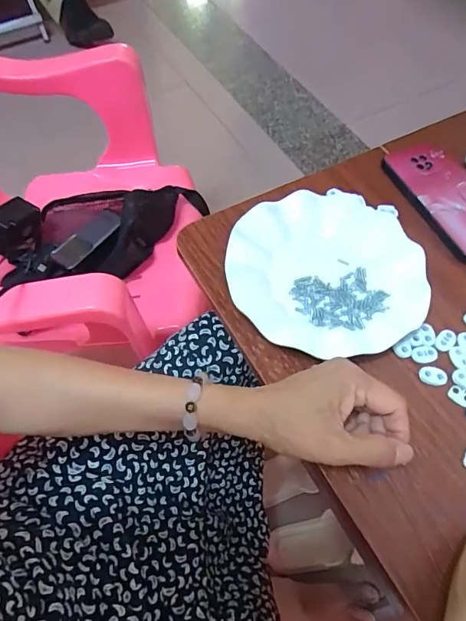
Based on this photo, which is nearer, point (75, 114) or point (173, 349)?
point (173, 349)

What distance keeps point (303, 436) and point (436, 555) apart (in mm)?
133

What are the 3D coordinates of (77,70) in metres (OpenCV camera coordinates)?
(-0.252, -0.389, 0.693)

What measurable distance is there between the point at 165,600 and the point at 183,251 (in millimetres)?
350

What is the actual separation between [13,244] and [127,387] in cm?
49.4

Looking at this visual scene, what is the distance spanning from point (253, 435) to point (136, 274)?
44.8 cm

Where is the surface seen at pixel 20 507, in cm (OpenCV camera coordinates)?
(-20.2, 18.7, 40.7)

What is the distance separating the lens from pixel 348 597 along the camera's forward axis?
0.710 m

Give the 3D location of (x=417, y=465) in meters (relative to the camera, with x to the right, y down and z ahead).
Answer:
(0.148, 0.125, 0.345)

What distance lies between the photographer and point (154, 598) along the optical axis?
422 mm

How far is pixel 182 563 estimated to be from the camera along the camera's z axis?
453 mm

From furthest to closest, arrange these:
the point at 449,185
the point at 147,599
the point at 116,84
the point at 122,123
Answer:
the point at 122,123 → the point at 116,84 → the point at 449,185 → the point at 147,599

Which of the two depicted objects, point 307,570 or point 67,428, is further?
point 307,570

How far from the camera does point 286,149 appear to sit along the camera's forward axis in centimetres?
136.5

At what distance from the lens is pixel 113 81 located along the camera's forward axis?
0.715 m

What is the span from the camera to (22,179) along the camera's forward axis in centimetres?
96.8

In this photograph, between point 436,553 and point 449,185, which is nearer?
point 436,553

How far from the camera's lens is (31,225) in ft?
2.425

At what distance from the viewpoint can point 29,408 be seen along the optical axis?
314mm

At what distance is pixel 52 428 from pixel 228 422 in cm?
13.4

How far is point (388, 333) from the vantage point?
1.233 feet

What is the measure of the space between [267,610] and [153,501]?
0.215m

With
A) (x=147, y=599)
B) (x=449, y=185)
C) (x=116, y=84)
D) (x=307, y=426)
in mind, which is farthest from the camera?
(x=116, y=84)
